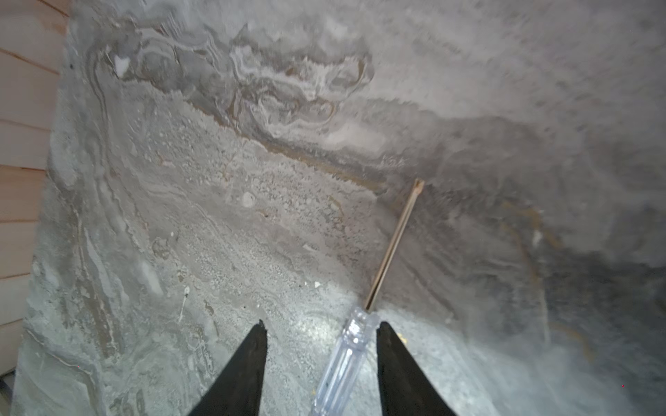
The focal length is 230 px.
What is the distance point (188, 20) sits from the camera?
0.182 metres

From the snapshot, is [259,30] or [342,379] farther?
[259,30]

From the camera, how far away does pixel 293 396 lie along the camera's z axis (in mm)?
147

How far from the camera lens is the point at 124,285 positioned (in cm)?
20.5

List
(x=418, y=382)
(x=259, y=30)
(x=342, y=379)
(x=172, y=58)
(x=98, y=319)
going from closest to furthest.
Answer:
(x=418, y=382) → (x=342, y=379) → (x=259, y=30) → (x=172, y=58) → (x=98, y=319)

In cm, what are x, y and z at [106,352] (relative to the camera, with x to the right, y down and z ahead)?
(-19.2, 12.7, 21.3)

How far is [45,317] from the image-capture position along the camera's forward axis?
0.249m

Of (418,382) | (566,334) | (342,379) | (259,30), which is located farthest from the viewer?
(259,30)

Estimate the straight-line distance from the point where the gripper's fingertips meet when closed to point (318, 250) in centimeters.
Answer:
5.4

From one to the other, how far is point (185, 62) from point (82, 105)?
138mm

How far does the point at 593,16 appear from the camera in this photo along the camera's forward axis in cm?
10.1

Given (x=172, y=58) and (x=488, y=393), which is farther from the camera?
(x=172, y=58)

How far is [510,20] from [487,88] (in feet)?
0.099

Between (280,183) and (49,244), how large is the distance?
0.936 ft

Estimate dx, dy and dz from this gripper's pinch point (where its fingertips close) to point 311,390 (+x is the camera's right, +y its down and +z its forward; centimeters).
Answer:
(-0.2, 5.7, 4.9)

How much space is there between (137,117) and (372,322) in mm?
240

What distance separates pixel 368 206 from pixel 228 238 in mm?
101

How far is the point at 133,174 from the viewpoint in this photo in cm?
20.3

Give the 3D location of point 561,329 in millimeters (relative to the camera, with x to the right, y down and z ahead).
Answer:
(108, 52, 103)

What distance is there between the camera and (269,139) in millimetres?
156

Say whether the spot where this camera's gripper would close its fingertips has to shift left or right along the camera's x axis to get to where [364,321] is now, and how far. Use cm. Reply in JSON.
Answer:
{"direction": "right", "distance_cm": 2.8}

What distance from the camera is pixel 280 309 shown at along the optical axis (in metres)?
0.151

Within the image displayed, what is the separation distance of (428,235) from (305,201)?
2.84 inches

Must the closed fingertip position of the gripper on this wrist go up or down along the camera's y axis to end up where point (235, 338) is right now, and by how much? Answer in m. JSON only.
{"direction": "down", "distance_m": 0.037}

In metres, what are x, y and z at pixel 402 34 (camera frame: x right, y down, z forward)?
(0.047, -0.088, 0.127)

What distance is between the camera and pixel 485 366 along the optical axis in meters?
0.112

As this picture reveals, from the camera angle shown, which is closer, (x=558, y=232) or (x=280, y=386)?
(x=558, y=232)
